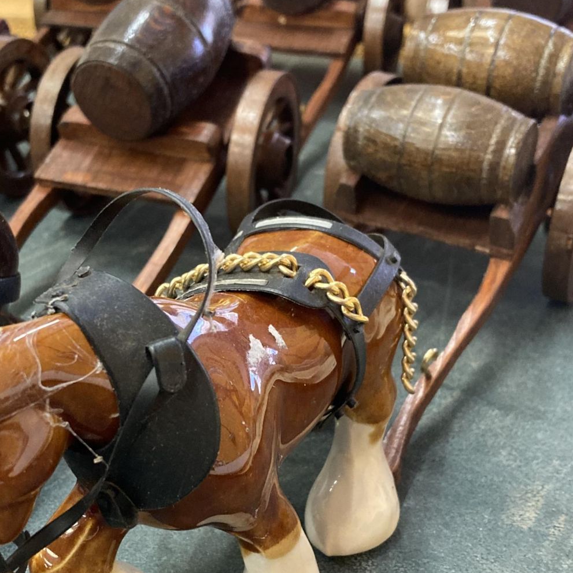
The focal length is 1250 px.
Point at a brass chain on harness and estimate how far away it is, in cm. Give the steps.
Position in the image: (320, 284)
Edges: (173, 277), (435, 352)
Span in pixels = sqrt((435 - 173)^2 + (352 - 277)^2) = 273 px
Actual span: about 10.9 cm
Depth = focal length * actual span / span in pixels = 1250 * 10.9 / 273 = 49.9 cm
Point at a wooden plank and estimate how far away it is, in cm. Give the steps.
Position in the image: (121, 169)
Edges: (41, 165), (219, 174)
Span in pixels = sqrt((219 - 41)^2 + (174 - 165)^2) = 178 px
Actual span: about 10.4 cm
Depth = focal length * actual span / span in pixels = 1250 * 10.4 / 178 = 73.0 cm
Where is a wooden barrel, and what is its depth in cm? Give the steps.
Position in the image: (439, 144)
Edges: (347, 126), (532, 162)
Span in pixels = sqrt((532 - 347)^2 + (162 - 126)^2) = 188 px
Actual span: about 9.6 cm
Depth = focal length * actual span / span in pixels = 1250 * 9.6 / 188 = 63.8 cm
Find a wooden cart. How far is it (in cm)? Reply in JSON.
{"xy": [498, 227], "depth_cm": 65.1}
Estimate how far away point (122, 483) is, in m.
0.45
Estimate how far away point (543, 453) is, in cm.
62.3
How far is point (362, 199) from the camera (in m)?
0.69
